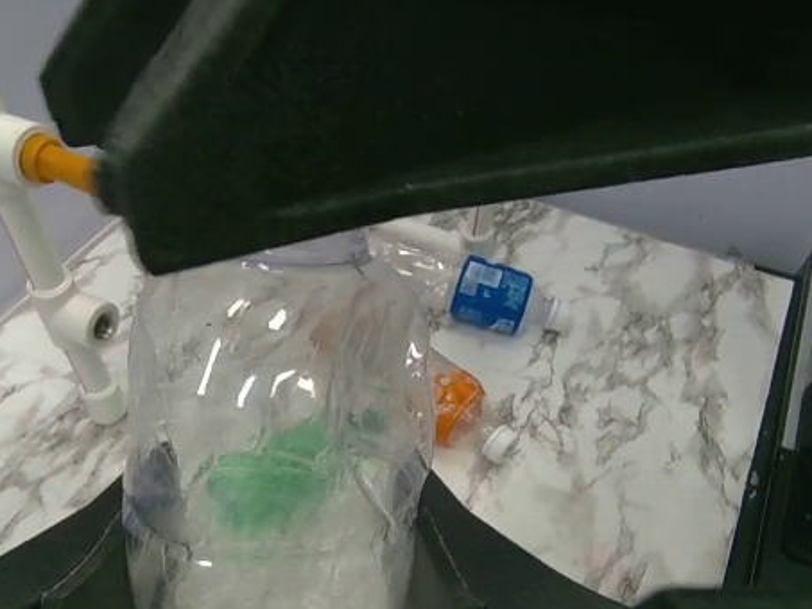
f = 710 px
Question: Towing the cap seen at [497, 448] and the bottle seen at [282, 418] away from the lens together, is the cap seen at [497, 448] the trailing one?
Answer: No

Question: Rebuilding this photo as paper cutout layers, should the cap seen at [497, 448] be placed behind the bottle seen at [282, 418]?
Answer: Yes

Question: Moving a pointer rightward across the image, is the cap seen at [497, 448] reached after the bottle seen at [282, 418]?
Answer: Yes

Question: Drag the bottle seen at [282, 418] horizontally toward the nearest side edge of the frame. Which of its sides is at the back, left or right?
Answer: Right

